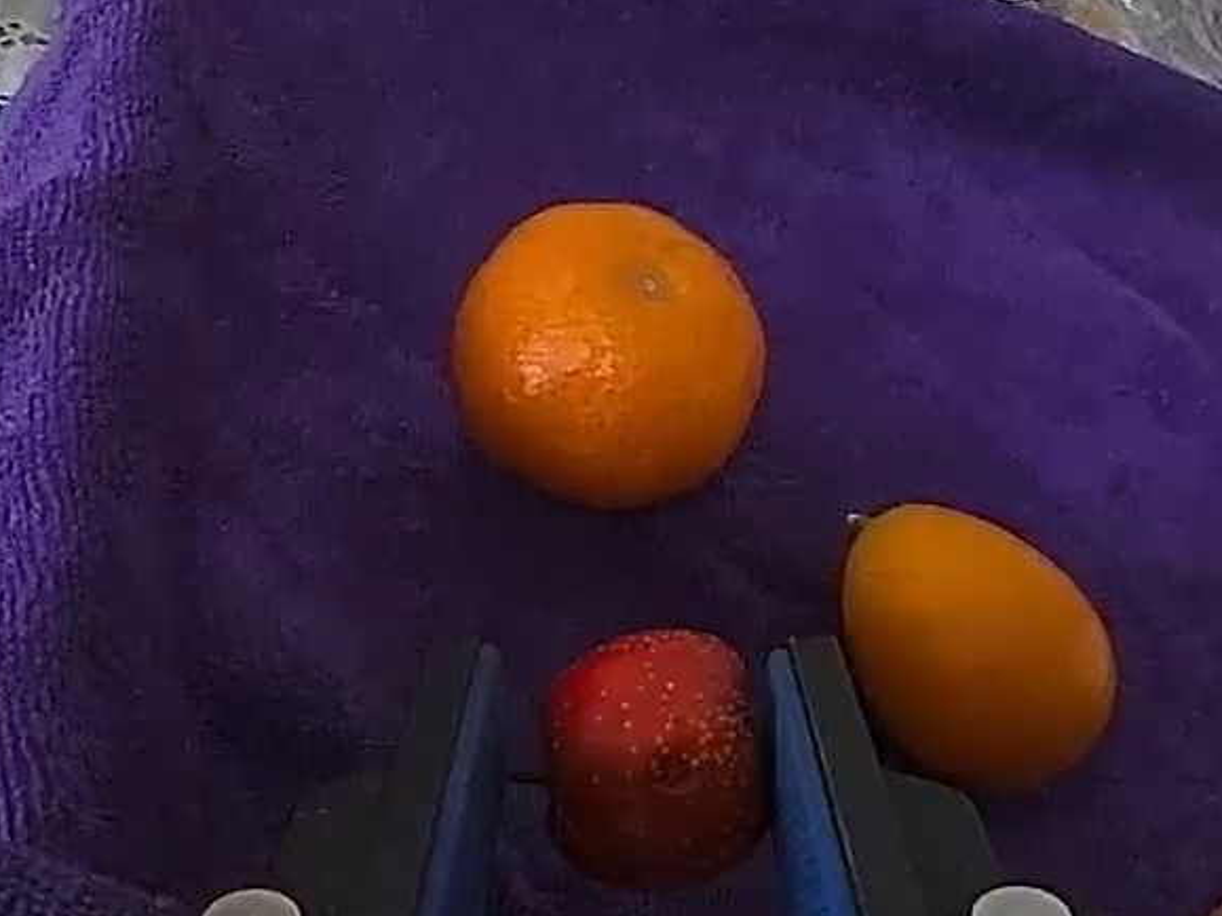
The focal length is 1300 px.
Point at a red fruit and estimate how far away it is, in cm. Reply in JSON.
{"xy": [657, 798], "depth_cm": 11.1}
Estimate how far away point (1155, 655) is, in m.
0.20
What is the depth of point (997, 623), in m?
0.15
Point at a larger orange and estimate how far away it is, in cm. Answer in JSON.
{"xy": [611, 359], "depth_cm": 15.5}
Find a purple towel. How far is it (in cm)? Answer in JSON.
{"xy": [1068, 294], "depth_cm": 24.8}
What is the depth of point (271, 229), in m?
0.16
